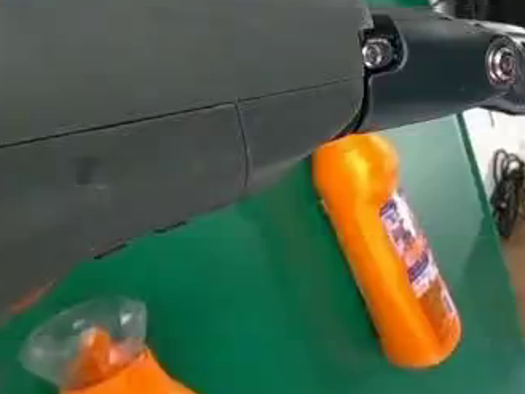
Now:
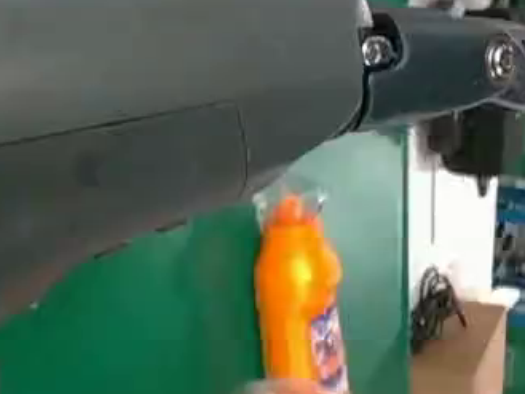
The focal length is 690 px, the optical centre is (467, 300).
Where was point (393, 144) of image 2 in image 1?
hidden
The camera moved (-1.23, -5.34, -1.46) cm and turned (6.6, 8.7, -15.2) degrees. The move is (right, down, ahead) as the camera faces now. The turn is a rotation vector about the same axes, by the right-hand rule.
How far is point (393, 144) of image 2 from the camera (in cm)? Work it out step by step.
Same point in image 1: hidden, so can't triangulate
Estimated depth: about 81.8 cm
